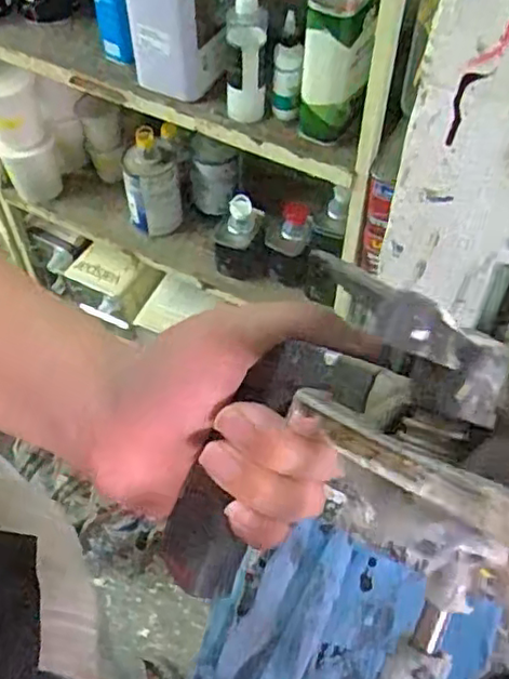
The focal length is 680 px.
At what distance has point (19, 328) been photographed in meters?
0.320

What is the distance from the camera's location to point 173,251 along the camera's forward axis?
126.4 cm

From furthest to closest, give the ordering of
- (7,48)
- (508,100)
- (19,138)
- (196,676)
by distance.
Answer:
(19,138), (7,48), (196,676), (508,100)

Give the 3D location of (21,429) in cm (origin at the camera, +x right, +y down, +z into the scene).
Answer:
(-11.3, 4.4, 32.4)

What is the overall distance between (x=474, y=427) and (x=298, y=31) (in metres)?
0.721

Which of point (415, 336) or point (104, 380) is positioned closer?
point (415, 336)

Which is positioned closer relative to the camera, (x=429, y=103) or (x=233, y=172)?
(x=429, y=103)

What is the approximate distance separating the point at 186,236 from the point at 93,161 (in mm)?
223

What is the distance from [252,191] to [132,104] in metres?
0.287

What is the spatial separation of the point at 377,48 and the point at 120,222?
24.69 inches

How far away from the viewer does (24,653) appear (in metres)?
0.334

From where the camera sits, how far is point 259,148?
2.985ft

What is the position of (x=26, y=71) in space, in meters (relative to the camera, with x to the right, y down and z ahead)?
(-0.322, -0.376, 0.973)

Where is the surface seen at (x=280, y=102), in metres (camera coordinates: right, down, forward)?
(0.031, -0.296, 0.879)

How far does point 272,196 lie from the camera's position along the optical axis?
1.164 meters

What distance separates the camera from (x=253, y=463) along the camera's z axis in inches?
10.59

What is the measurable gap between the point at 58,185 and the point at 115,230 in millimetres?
169

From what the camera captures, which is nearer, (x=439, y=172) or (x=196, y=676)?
(x=439, y=172)

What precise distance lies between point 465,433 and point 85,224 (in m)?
1.173

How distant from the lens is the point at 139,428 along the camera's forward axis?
28.4 cm

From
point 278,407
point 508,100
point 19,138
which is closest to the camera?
point 278,407

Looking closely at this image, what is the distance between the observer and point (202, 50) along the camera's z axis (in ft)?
2.794

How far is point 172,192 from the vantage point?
1190 mm
